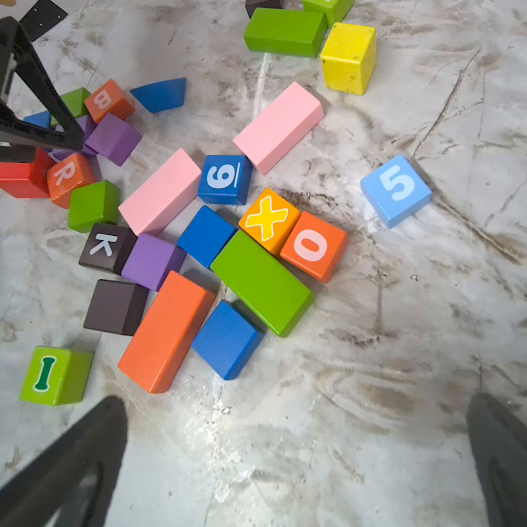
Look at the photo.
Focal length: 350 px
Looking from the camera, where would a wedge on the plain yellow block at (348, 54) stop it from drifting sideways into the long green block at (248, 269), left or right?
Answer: Left.
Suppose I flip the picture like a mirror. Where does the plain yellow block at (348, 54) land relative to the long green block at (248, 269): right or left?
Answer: Left.
